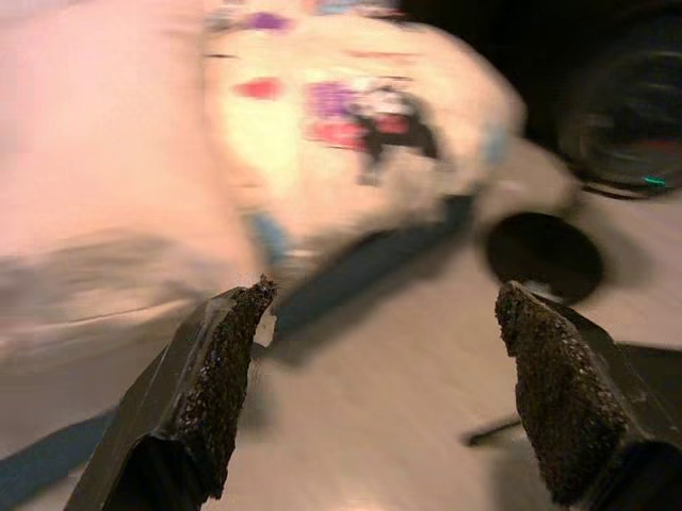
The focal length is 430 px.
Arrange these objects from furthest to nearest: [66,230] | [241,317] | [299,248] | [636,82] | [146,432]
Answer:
[636,82] > [299,248] > [66,230] > [241,317] > [146,432]

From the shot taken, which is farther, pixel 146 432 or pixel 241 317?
pixel 241 317

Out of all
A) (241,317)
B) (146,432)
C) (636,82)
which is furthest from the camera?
(636,82)

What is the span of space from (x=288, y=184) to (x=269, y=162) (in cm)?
4.8

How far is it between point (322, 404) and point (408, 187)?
1.506 feet

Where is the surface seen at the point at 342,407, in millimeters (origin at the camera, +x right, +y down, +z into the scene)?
(4, 309, 875)

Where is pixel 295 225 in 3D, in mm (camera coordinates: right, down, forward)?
(-65, -39, 638)

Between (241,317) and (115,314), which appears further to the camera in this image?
(115,314)

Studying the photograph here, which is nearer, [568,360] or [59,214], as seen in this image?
[568,360]

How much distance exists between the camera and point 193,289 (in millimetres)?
492

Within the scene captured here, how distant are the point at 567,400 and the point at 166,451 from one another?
69 mm

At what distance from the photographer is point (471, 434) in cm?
84.3

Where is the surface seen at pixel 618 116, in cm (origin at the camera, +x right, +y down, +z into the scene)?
(53.3, -26.0, 84.6)

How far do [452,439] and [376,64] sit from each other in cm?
73.4

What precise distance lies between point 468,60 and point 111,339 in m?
0.826

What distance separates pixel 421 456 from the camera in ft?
2.706

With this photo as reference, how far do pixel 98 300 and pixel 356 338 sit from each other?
1.921 feet

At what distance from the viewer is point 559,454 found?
0.266 feet

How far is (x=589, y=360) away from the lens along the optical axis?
0.261ft

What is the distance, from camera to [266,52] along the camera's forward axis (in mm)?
867

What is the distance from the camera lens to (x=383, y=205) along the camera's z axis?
0.721 meters

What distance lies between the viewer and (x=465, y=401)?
877 millimetres

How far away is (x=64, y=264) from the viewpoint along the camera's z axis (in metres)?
0.466
